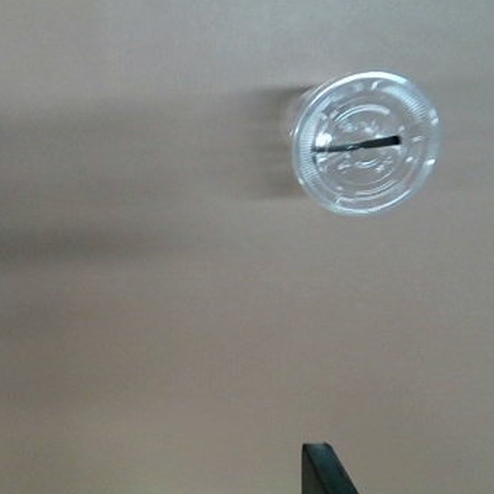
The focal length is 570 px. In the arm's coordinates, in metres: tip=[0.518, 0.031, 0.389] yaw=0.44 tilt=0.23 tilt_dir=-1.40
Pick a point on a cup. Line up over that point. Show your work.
Cup: at (363, 142)
Spot straight below the gripper: (182, 174)
Offset right in the image ≈ 0.127 m
Offset up in the image ≈ 0.051 m
Image right, in the arm's axes = (cos(yaw), sin(yaw)) = (cos(0.44), sin(0.44)) = (0.905, 0.426)
Image up, in the arm's axes = (-sin(yaw), cos(yaw)) = (-0.426, 0.905)
Move = offset right · image right + offset up · image up = 0.127 · (0.905, 0.426) + 0.051 · (-0.426, 0.905) = (0.093, 0.100) m
Goal = tip + move = (0.518, 0.031) + (0.093, 0.100) = (0.611, 0.131) m
Length of the move = √(0.093² + 0.100²) = 0.137 m
Lined up before moving (within 0.02 m)? 0.137 ≥ 0.02, so no
